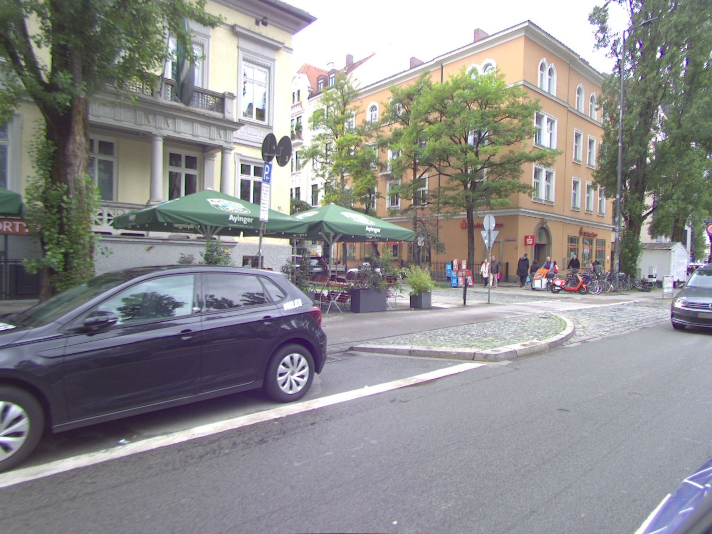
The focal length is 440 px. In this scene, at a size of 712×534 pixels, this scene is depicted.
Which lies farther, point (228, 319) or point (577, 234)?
point (577, 234)

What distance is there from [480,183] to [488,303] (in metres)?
14.4

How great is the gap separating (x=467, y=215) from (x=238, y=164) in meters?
21.0

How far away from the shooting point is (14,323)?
3.45 m

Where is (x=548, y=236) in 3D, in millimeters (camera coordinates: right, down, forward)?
(14210, -2175, 33036)

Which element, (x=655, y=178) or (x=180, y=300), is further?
(x=655, y=178)

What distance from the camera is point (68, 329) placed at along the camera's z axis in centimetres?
337

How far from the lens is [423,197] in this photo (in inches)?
1210

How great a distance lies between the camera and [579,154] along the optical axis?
36745 millimetres

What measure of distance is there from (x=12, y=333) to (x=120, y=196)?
1219 centimetres

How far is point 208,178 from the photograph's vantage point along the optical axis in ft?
51.6

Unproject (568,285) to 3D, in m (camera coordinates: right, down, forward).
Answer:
(10.49, 0.87, 22.23)

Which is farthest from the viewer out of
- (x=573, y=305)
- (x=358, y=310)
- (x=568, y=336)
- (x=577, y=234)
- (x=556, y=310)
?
(x=577, y=234)

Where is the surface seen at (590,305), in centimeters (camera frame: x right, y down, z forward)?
(806, 125, 1544)

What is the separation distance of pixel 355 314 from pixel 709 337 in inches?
302

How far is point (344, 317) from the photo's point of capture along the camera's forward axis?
10090mm

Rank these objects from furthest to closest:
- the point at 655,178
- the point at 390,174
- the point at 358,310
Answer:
1. the point at 390,174
2. the point at 655,178
3. the point at 358,310

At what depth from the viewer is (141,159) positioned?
47.0 ft

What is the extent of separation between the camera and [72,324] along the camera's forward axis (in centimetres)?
338

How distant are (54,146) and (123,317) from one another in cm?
526

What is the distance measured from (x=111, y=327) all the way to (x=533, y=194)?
31.6m

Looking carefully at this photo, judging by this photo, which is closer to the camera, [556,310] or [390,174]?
[556,310]

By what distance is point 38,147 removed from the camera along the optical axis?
7.50 m
